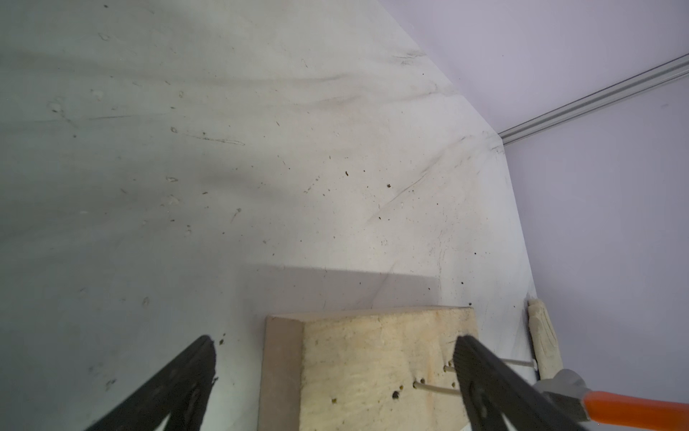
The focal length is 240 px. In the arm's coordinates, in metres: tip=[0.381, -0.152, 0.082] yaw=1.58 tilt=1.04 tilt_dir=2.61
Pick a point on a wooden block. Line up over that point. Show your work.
Wooden block: pixel (345, 362)
Where the gripper would land: (299, 343)
Offset right in the image ≈ 0.027 m
Offset up in the image ≈ -0.011 m
Image right, in the arm's axes = (cos(yaw), sin(yaw)) = (cos(1.58), sin(1.58)) = (-0.009, 1.000)
Image up, in the arm's axes = (-sin(yaw), cos(yaw)) = (-1.000, -0.009)
Move = offset right · image right + offset up · image up = 0.027 · (-0.009, 1.000) + (-0.011) · (-1.000, -0.009) = (0.011, 0.027) m
Goal = tip + move = (0.381, -0.152) + (0.011, 0.027) = (0.392, -0.125) m
Distance to move = √(0.011² + 0.027²) = 0.029 m
Lined up before moving (within 0.02 m)? 0.029 ≥ 0.02, so no
